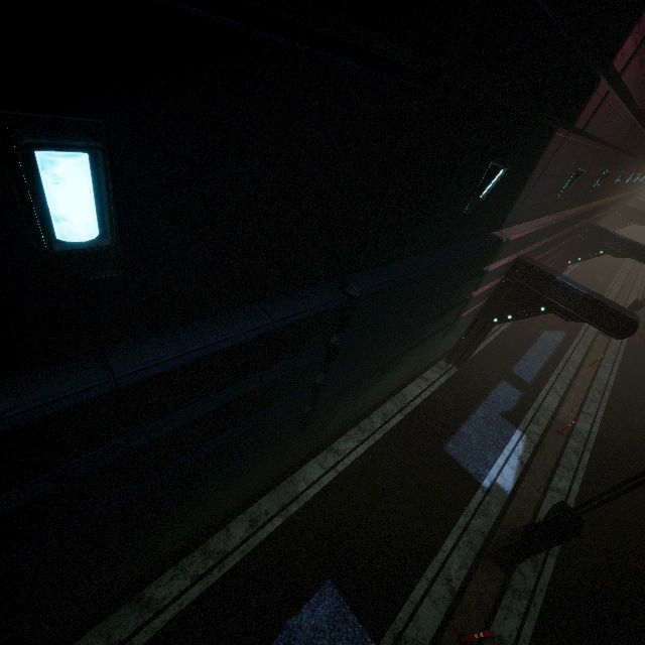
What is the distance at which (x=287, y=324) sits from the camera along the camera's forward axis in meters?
3.56

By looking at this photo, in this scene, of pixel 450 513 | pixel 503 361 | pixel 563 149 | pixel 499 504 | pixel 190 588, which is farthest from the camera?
pixel 503 361

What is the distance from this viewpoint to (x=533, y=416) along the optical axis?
12172 millimetres

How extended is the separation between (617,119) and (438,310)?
6561 mm

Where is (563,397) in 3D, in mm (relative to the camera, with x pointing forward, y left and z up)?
(13586, -10168, -3163)

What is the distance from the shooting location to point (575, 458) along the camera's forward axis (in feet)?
36.5

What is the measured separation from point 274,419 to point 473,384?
10206mm

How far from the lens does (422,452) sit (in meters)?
9.73

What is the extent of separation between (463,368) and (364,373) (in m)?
8.22

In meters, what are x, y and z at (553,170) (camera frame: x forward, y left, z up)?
(7.79, -5.59, 3.66)

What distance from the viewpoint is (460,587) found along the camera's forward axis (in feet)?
24.0

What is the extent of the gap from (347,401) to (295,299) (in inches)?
161

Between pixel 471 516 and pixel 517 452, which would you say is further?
pixel 517 452

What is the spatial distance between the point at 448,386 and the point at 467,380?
3.55ft

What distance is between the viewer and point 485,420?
11.4 meters

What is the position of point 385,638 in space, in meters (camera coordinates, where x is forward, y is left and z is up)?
(6.29, -1.23, -6.16)

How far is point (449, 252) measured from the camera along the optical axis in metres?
6.23

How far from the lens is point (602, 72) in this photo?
18.9 feet

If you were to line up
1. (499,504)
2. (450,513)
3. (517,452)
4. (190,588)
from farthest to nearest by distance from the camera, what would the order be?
(517,452)
(499,504)
(450,513)
(190,588)

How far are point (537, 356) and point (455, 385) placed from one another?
241 inches

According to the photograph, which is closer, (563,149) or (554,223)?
(563,149)

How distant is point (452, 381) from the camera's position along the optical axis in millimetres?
12500

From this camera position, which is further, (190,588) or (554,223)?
(554,223)
